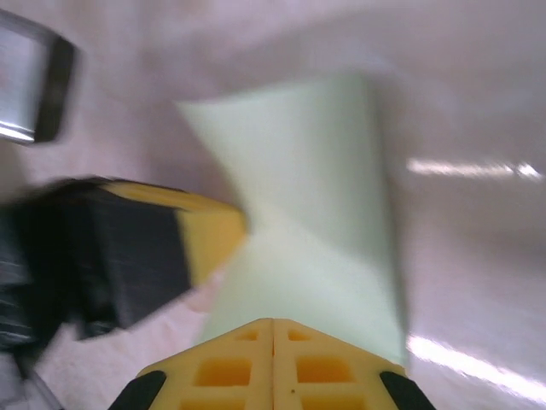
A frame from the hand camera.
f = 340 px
Depth estimate for pixel (372, 147), please.
(A) 216 mm
(B) 119 mm
(C) 709 mm
(D) 391 mm
B
Depth estimate for pixel (83, 393), please.
(A) 1438 mm
(B) 2763 mm
(C) 390 mm
(D) 749 mm
C
Depth estimate for pixel (264, 369), please.
(A) 118 mm
(B) 65 mm
(C) 19 mm
(D) 35 mm
B
Depth estimate for pixel (519, 355), please.
(A) 252 mm
(B) 159 mm
(C) 100 mm
(D) 63 mm
C
Depth estimate for pixel (300, 143), please.
(A) 75 mm
(B) 138 mm
(C) 470 mm
(D) 255 mm
B
Depth estimate for pixel (110, 224), please.
(A) 263 mm
(B) 55 mm
(C) 120 mm
(D) 577 mm
C
how far apart pixel (372, 147) and pixel (300, 143)
(A) 13 mm
(B) 20 mm
(C) 8 mm
(D) 31 mm
D
Say whether pixel (347, 307) is located less than 100 mm from the camera that shot this.
(A) Yes
(B) No
B
